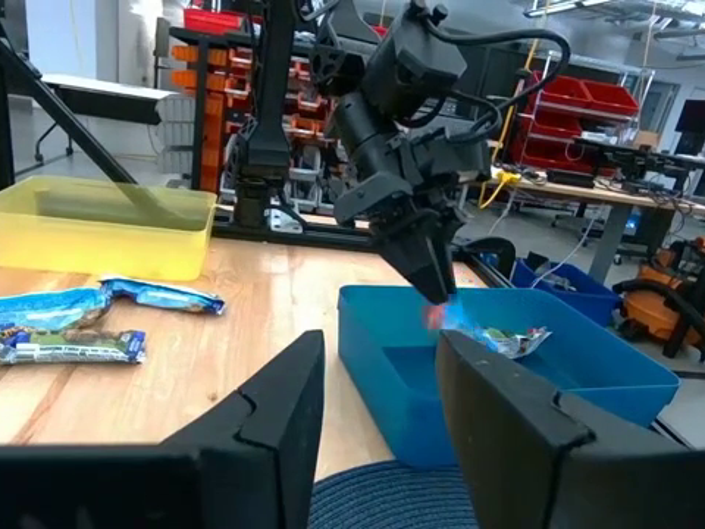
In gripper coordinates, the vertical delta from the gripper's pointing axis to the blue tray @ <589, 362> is 20 cm down.
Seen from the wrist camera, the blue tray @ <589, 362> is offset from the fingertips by 24 cm to the right.
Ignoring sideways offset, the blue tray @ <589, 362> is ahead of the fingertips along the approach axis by 32 cm.
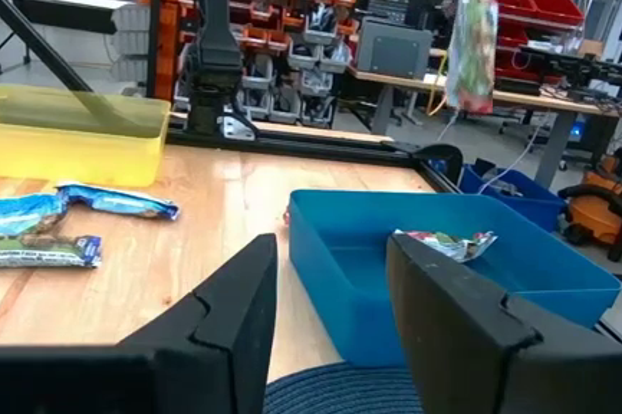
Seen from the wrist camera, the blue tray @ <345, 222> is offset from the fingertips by 5 cm to the right.
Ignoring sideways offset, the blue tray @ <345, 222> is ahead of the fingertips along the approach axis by 36 cm.
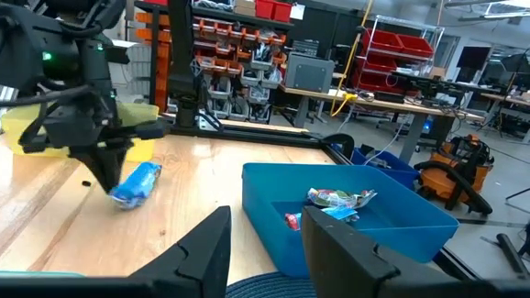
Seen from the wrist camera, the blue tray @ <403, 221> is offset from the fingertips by 25 cm to the right.
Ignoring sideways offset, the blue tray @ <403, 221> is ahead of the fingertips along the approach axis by 31 cm.
